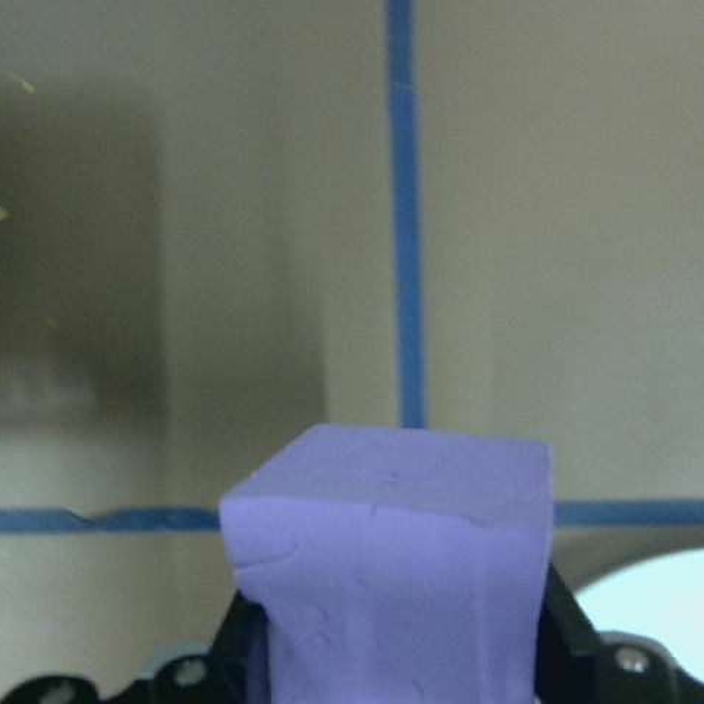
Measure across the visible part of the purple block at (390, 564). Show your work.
Real span ≈ 6.2 cm
Edge pixels: (233, 564), (547, 564)
Apparent span = 547 − 233 = 314 px
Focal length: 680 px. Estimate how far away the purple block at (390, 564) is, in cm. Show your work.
Depth = focal length × real span / apparent span = 680 × 6.2 / 314 = 13.4 cm
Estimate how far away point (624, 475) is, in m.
0.254
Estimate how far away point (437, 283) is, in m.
0.254
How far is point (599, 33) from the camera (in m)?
0.248
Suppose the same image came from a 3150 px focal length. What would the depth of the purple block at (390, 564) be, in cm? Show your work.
Depth = focal length × real span / apparent span = 3150 × 6.2 / 314 = 62.2 cm
